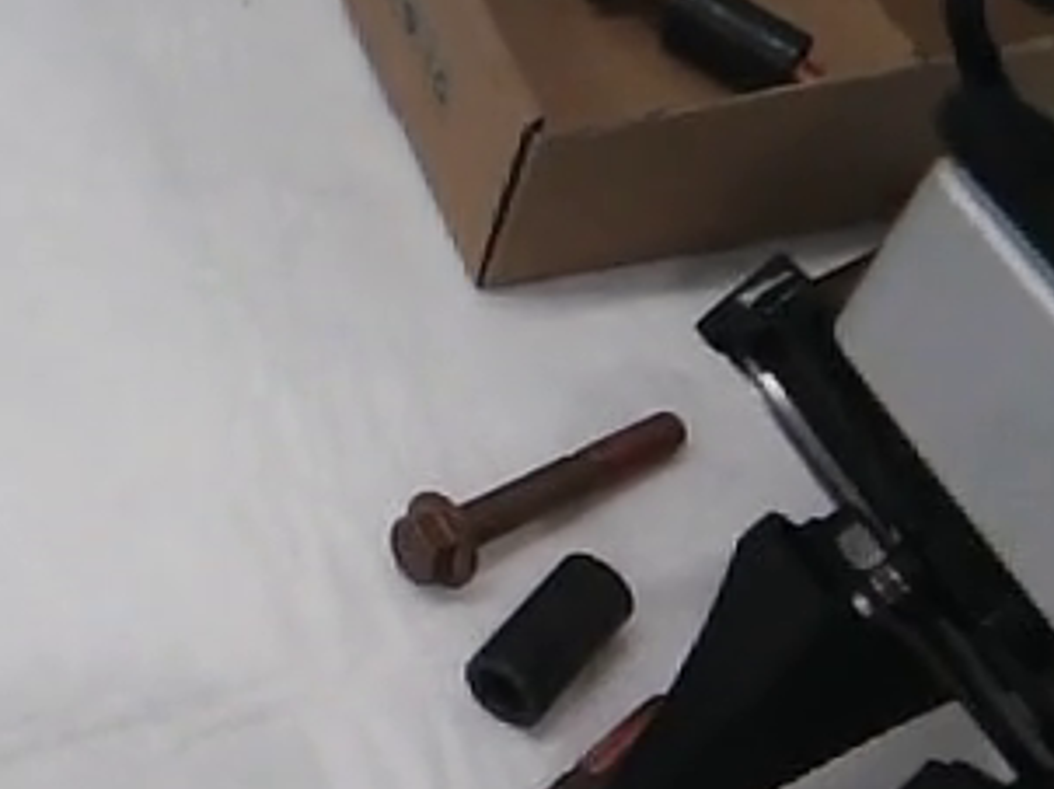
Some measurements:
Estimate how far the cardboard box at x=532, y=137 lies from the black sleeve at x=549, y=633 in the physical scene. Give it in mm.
105mm
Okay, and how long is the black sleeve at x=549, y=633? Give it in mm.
39mm
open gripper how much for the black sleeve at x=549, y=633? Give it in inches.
0.7in
